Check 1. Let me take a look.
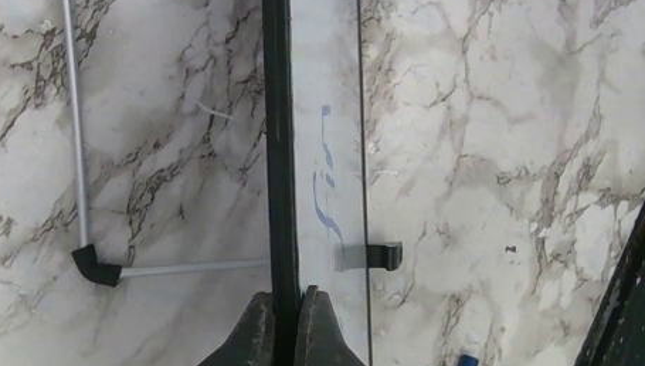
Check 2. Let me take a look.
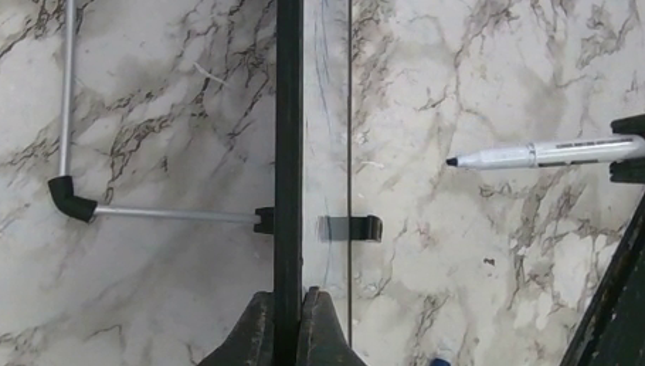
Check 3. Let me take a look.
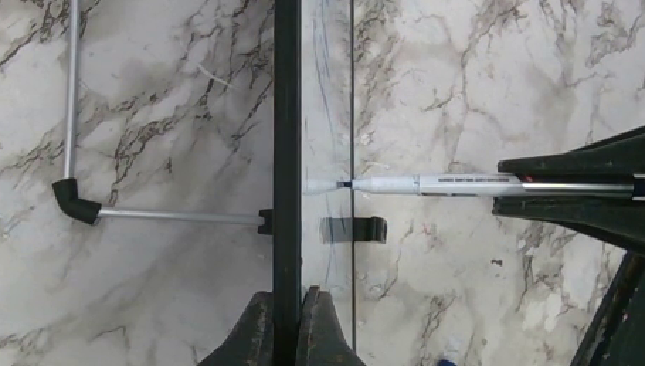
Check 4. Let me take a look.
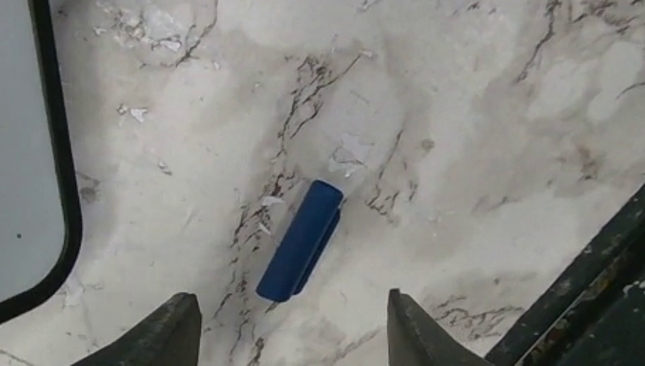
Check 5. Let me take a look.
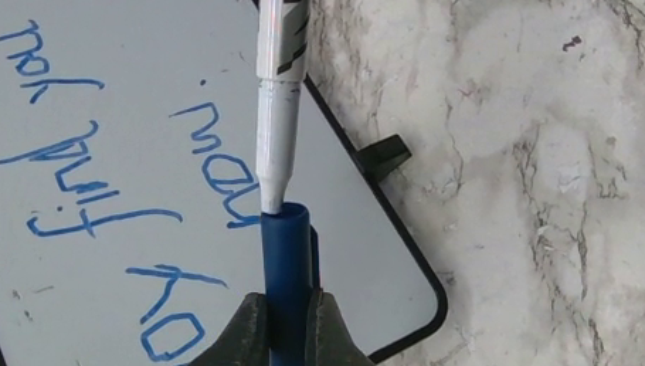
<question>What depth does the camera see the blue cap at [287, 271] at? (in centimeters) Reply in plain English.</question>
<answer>The camera sees the blue cap at [287, 271] at a depth of 13.4 centimeters.</answer>
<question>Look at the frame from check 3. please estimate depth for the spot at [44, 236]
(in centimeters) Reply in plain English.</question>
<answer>The depth of the spot at [44, 236] is 28.2 centimeters.</answer>
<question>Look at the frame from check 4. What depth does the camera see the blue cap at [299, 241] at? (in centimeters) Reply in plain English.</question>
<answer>From the lens, the blue cap at [299, 241] is about 20.0 centimeters away.</answer>
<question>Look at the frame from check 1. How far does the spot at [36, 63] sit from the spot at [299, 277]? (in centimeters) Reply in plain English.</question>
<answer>The distance separating the spot at [299, 277] and the spot at [36, 63] is roughly 22.1 centimeters.</answer>
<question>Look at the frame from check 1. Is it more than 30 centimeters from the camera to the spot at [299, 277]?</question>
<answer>no</answer>
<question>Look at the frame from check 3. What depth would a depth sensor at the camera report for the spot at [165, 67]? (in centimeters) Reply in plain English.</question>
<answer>The spot at [165, 67] sits 32.4 centimeters from the camera.</answer>
